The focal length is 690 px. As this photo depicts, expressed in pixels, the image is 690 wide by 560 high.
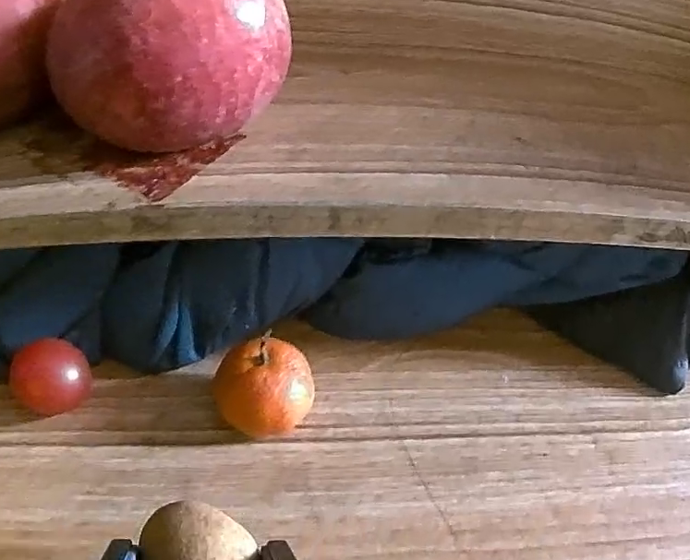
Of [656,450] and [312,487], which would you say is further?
[656,450]

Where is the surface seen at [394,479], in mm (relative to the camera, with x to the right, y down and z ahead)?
(16, 58, 197)

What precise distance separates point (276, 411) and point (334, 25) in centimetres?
14.8

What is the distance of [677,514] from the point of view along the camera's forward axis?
196mm

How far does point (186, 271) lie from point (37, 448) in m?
0.072

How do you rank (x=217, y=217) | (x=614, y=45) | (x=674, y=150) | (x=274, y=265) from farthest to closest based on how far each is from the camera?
(x=614, y=45)
(x=674, y=150)
(x=274, y=265)
(x=217, y=217)

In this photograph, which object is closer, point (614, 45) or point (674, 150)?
point (674, 150)

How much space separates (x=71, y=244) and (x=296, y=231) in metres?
0.071

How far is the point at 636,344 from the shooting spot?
234 mm

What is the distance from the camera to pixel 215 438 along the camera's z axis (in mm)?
202

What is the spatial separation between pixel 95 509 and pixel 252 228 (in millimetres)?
91

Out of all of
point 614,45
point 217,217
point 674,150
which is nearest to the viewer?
point 217,217

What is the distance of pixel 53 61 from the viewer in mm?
175

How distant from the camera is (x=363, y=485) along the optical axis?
19.5 centimetres

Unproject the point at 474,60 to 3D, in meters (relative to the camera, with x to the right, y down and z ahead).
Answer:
(0.053, -0.086, 0.259)

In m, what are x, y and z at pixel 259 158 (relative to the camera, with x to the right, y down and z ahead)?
(-0.024, -0.035, 0.197)

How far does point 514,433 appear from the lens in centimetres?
21.5

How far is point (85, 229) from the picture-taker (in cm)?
17.9

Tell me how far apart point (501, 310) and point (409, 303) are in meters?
0.047

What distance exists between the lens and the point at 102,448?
194mm

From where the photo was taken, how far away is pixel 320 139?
0.206m

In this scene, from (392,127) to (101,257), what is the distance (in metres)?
0.100

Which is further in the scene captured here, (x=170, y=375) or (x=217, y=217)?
(x=170, y=375)
